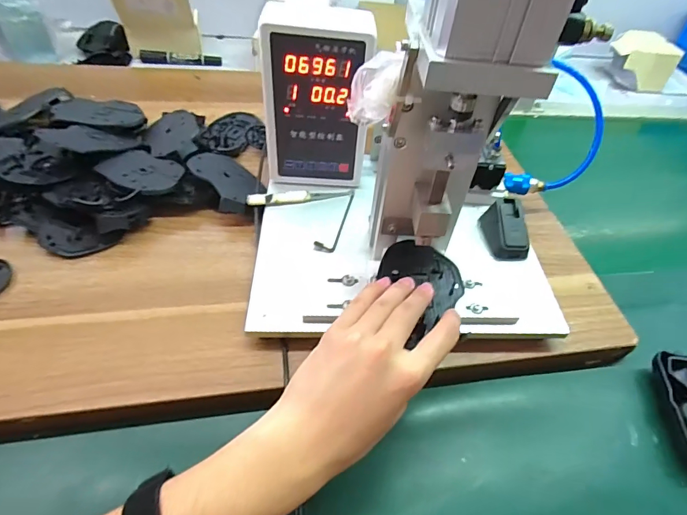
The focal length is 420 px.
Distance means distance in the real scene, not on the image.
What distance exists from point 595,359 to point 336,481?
28.5cm

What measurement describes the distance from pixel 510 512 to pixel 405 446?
95 millimetres

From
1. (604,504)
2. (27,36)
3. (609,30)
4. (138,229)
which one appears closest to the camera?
(609,30)

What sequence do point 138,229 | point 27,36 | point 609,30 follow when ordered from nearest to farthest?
point 609,30 → point 138,229 → point 27,36

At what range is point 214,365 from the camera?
0.37 metres

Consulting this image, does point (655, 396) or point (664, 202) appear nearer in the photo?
point (655, 396)

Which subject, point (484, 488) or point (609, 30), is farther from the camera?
point (484, 488)

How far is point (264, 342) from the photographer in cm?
38.7

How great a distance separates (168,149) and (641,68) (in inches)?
37.83

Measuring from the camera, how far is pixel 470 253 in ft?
1.43

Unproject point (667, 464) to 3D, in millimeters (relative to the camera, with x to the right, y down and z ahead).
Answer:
(291, 186, 354)

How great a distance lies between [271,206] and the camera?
1.559 ft

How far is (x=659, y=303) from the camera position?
484 millimetres

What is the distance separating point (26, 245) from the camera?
45.5 centimetres

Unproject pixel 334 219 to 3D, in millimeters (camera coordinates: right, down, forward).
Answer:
(-9, -43, 469)

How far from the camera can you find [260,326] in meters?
0.37

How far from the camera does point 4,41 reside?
2.358ft

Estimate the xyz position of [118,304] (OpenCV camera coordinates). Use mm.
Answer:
(-213, 45, 412)

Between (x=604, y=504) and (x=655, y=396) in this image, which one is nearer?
(x=604, y=504)

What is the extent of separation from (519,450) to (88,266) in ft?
1.47

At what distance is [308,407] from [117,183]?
13.97 inches

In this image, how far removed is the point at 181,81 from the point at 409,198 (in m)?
0.56

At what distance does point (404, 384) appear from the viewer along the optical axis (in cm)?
25.9
